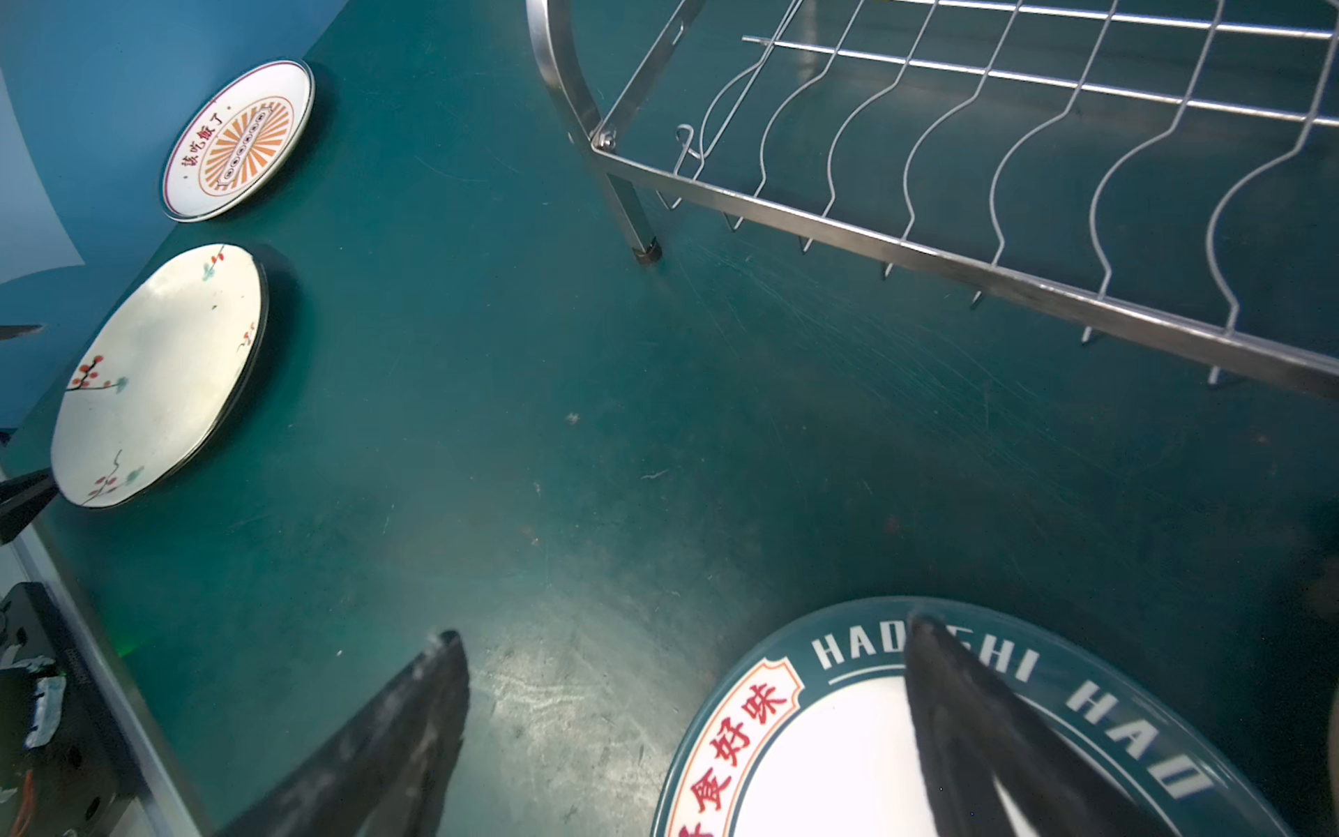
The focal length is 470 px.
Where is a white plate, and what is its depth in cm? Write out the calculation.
Position in the image: (239, 137)
Edges: (166, 208), (310, 72)
Apparent size = √((310 − 166)² + (208 − 72)²) = 198 px
Real size ≈ 18.0 cm
Depth = focal length × real size / apparent size = 470 × 18.0 / 198 = 42.7 cm
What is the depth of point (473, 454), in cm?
27.7
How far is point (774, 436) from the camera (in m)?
0.23
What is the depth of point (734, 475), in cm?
23.1
